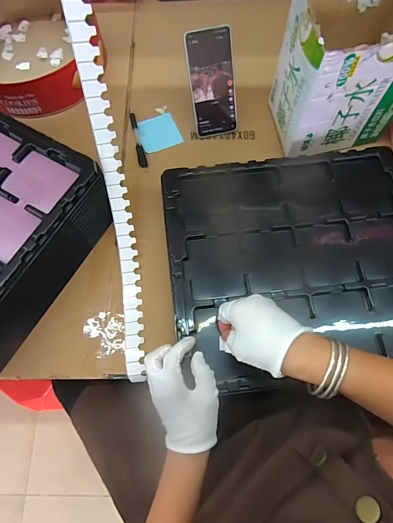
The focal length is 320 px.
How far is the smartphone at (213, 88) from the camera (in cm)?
55.6
